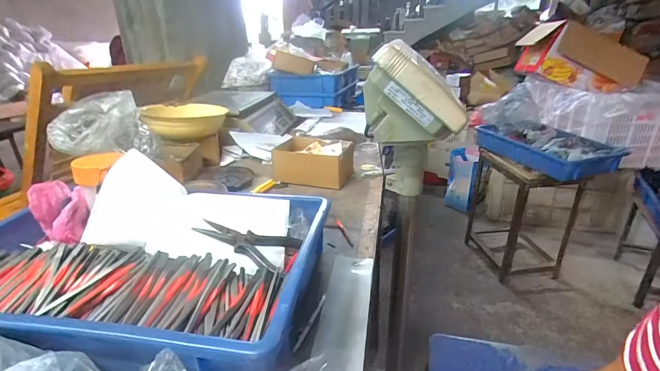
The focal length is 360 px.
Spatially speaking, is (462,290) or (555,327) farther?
(462,290)

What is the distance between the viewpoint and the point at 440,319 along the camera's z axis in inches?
51.01

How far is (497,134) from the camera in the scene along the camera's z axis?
4.395ft

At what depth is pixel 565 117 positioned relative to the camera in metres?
1.521

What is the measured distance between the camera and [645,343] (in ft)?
0.812

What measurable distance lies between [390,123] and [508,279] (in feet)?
3.668

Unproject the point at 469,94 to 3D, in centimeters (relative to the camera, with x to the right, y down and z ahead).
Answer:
(103.9, -67.6, 270.9)

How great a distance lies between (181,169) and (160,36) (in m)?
0.728

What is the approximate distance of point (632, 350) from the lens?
0.252 metres

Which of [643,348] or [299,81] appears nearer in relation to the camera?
[643,348]

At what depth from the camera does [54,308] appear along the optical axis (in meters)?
0.344

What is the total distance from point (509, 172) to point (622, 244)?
61.9cm

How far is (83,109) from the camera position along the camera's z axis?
66.8 centimetres

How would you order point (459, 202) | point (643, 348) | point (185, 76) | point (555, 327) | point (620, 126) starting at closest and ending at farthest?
1. point (643, 348)
2. point (185, 76)
3. point (555, 327)
4. point (620, 126)
5. point (459, 202)

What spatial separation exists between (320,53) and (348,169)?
4.135 ft

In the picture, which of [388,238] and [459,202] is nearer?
[388,238]

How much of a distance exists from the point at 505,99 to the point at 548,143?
0.875ft

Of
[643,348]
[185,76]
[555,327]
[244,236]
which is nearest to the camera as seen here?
[643,348]

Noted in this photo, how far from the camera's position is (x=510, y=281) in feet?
4.544

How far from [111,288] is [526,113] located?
1.548 m

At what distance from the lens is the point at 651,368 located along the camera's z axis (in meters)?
0.237

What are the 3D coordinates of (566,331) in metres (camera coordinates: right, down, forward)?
(0.781, 0.481, 1.196)

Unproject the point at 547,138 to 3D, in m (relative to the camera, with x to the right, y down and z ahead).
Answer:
(0.774, -0.167, 1.290)
